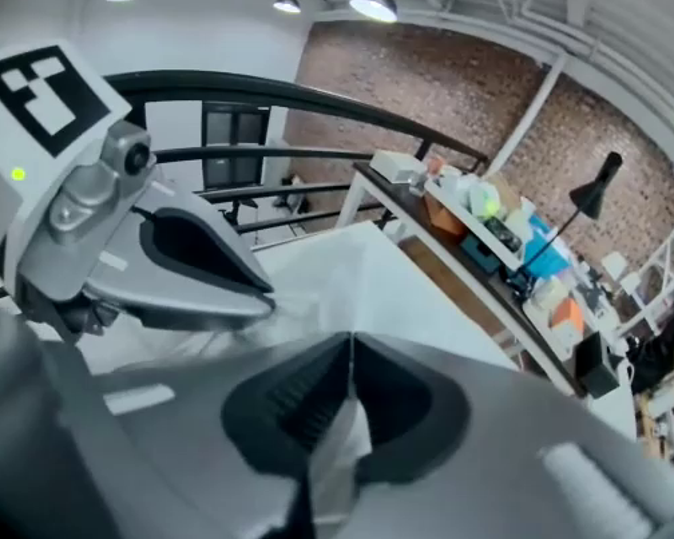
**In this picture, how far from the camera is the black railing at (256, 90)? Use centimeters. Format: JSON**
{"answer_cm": 40.0}

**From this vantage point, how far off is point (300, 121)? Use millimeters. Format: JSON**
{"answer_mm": 4388}

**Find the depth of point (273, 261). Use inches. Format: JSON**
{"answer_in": 13.2}

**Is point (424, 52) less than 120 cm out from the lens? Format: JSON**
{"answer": false}

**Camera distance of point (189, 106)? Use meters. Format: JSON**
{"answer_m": 3.182}

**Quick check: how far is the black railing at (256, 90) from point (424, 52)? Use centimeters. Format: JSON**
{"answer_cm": 327.1}

